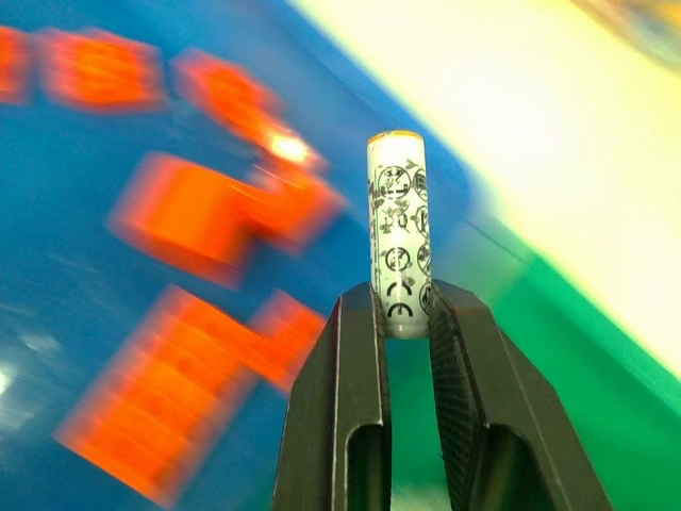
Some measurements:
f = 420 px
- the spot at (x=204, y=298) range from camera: 151 mm.
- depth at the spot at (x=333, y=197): 177 mm.
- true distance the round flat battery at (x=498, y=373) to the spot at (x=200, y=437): Not found.
